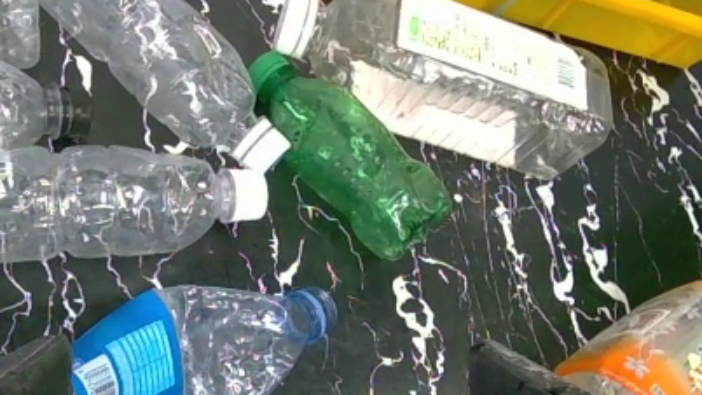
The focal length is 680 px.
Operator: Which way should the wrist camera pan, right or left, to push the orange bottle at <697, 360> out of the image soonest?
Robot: left
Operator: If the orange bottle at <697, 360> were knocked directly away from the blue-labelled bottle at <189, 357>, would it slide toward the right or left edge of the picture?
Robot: right
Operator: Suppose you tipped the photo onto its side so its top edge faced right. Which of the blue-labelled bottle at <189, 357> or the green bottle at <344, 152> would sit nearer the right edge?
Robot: the green bottle
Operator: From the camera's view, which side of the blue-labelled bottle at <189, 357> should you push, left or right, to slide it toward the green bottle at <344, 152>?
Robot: left
